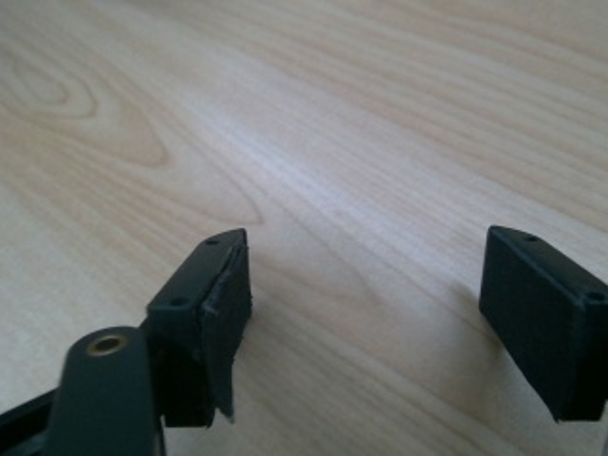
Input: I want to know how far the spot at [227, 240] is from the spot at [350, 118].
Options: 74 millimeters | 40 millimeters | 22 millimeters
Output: 74 millimeters
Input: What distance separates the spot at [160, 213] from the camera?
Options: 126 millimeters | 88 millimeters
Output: 126 millimeters
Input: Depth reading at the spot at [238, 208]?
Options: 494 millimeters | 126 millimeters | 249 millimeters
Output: 126 millimeters
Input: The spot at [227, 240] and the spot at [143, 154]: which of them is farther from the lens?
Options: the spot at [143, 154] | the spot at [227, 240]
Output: the spot at [143, 154]
